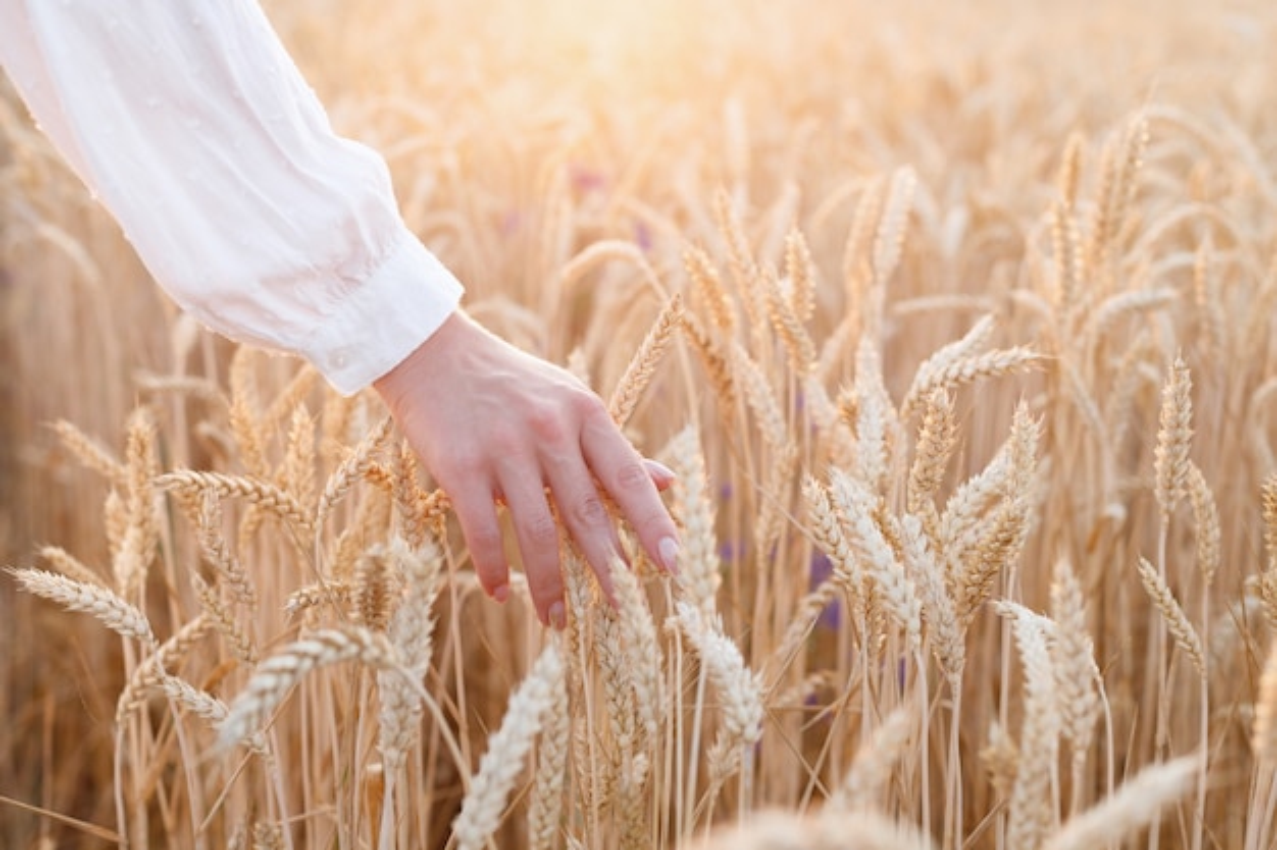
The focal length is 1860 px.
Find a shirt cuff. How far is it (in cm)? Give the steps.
Position in the image: (384, 319)
Opposite edges: (325, 378), (441, 263)
Size in pixels = sqrt((441 - 325)**2 + (378 - 263)**2) = 163 px
Actual size ~ 8.4 cm
Depth = focal length * actual size / size in pixels = 1860 * 8.4 / 163 = 95.9 cm
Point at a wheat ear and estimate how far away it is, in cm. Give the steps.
Position in the image: (296, 671)
Opposite edges: (219, 730), (374, 632)
Size in pixels = sqrt((374 - 219)**2 + (730 - 632)**2) = 183 px
Actual size ~ 7.2 cm
Depth = focal length * actual size / size in pixels = 1860 * 7.2 / 183 = 73.2 cm
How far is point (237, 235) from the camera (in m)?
0.93
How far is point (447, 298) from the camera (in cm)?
96.6
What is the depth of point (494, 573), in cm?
95.3
